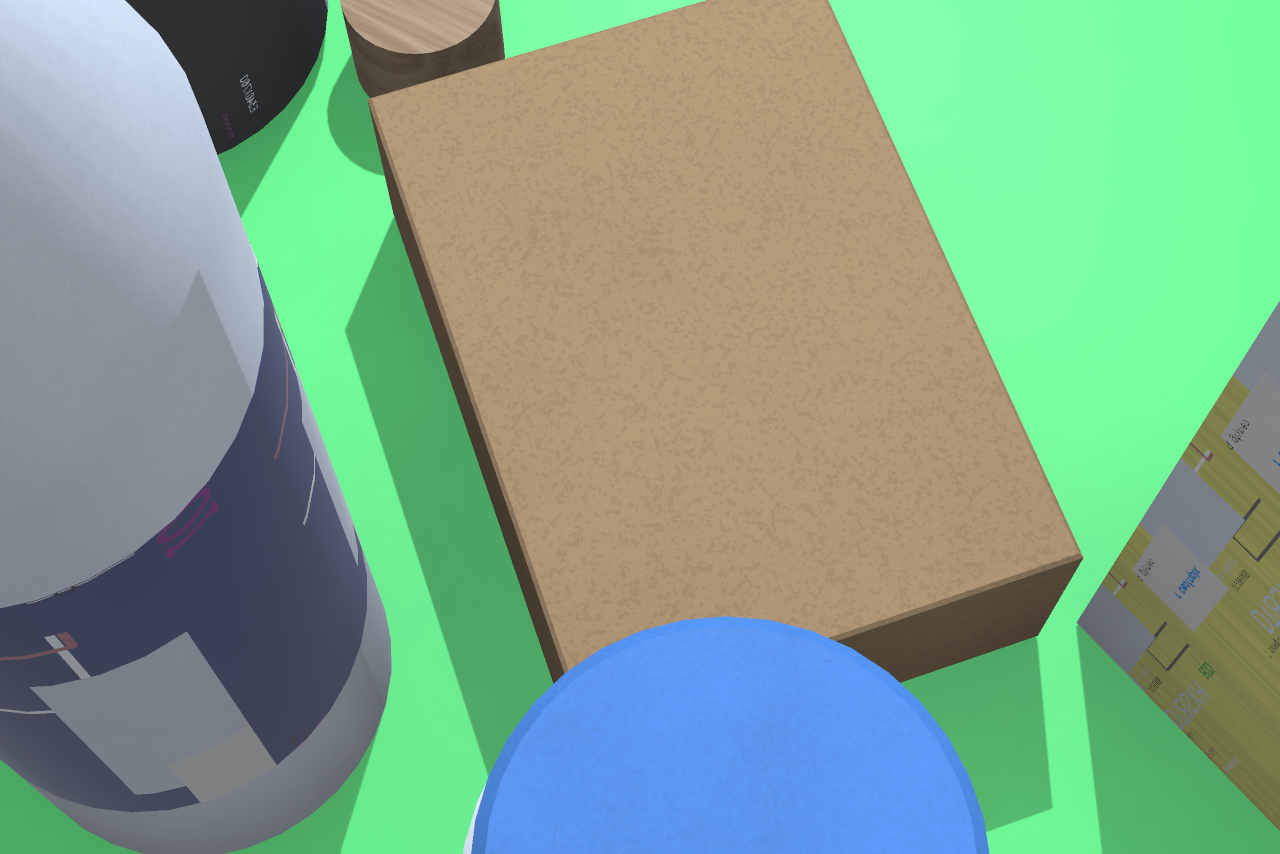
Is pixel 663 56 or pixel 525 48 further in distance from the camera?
pixel 525 48

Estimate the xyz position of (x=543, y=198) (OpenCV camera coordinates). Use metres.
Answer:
(-0.019, -0.044, 0.396)

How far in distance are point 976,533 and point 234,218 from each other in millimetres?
165

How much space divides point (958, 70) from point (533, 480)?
157mm

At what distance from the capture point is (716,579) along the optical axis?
365 mm

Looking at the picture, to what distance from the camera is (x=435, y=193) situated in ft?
1.300

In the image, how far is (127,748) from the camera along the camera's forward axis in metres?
0.320

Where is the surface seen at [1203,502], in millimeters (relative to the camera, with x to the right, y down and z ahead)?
(92, 12, 335)

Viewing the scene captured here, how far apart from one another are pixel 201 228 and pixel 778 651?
95mm

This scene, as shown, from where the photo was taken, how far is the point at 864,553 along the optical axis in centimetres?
36.7

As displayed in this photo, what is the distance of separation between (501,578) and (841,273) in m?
0.093

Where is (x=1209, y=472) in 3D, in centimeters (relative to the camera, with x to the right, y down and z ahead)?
(9.1, 0.7, 32.7)

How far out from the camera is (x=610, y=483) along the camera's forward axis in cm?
37.2

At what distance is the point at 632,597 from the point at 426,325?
0.332ft

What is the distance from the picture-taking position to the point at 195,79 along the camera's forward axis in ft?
1.384

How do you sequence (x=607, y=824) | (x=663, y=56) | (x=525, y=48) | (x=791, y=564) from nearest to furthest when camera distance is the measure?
(x=607, y=824) < (x=791, y=564) < (x=663, y=56) < (x=525, y=48)

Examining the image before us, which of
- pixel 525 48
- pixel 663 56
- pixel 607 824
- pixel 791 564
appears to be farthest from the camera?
pixel 525 48

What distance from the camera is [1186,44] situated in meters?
0.466

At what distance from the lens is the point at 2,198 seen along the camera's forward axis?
20.8 centimetres

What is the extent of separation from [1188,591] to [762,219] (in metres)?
0.106

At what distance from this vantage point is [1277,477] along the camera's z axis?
0.311m

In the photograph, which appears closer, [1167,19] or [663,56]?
[663,56]

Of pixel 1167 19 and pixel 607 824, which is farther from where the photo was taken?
pixel 1167 19
